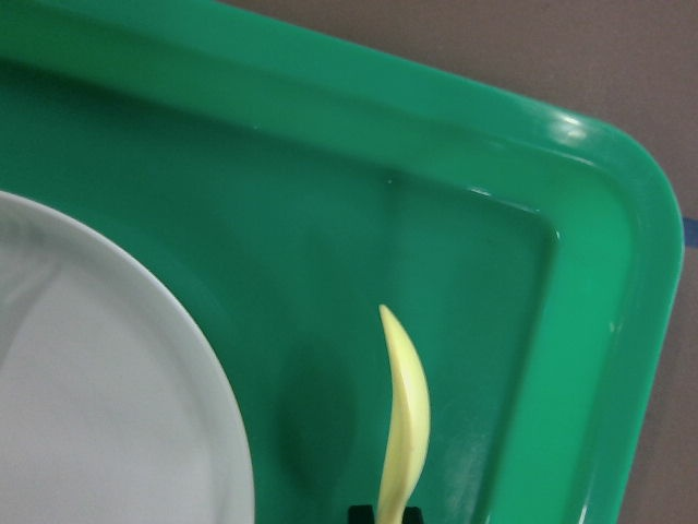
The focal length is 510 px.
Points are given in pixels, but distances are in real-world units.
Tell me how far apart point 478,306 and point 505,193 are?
40mm

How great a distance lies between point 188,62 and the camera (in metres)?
0.148

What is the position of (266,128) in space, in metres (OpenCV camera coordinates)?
(-0.027, -0.045, 0.168)

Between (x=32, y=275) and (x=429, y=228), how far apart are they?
129mm

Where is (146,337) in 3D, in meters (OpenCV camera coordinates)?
(-0.064, 0.023, 0.160)

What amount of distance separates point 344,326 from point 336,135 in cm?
6.4

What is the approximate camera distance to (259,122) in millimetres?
167

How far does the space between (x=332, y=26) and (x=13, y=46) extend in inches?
3.99

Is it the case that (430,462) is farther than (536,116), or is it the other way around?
(430,462)

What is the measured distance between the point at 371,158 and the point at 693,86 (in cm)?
12.1

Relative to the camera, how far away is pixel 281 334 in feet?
0.557

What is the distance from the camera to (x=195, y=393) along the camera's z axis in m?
0.160

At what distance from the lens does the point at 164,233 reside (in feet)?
0.545

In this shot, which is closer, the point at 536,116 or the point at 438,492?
the point at 536,116

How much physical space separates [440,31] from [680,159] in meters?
0.098

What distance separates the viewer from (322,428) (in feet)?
0.562

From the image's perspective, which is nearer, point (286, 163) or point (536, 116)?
point (536, 116)

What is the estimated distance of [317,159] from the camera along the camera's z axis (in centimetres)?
17.0

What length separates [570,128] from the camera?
14.6cm

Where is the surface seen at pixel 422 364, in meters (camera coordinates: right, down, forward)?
(0.025, 0.034, 0.174)

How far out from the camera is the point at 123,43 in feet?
0.476
